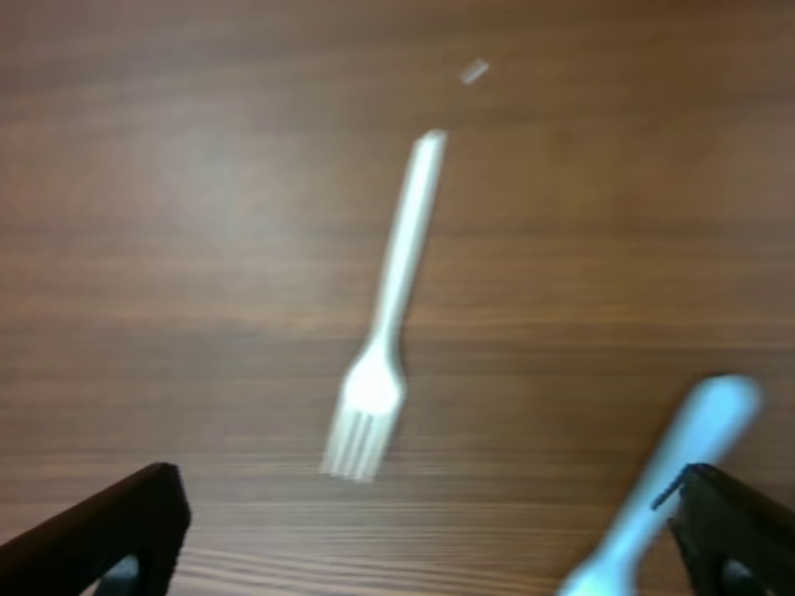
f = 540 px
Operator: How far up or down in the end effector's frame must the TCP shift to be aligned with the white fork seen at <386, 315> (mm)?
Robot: For the arm to point straight at the white fork seen at <386, 315>, its up/down shift in the gripper's own frame is 52 mm down.
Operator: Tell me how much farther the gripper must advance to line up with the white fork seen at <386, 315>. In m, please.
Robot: The white fork seen at <386, 315> is 0.164 m ahead.
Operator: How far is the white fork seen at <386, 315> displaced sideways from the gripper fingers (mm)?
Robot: 24 mm to the left or so.
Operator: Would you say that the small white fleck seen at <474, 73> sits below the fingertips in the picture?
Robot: Nope.
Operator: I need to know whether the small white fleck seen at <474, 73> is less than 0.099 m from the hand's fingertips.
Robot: nope
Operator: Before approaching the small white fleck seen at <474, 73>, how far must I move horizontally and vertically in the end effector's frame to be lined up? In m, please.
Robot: The sideways and vertical offset from the gripper's axis to the small white fleck seen at <474, 73> is 0.019 m to the right and 0.056 m up.
